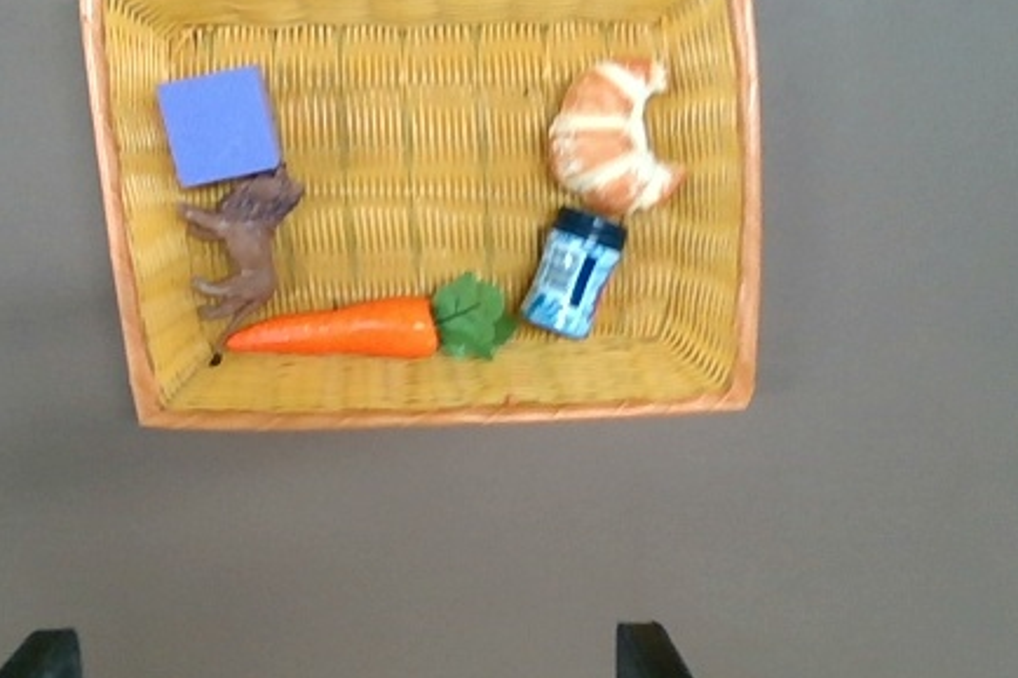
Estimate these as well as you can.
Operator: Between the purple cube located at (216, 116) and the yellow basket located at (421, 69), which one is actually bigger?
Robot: The yellow basket.
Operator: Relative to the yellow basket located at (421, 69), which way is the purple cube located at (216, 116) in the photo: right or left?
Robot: Left.
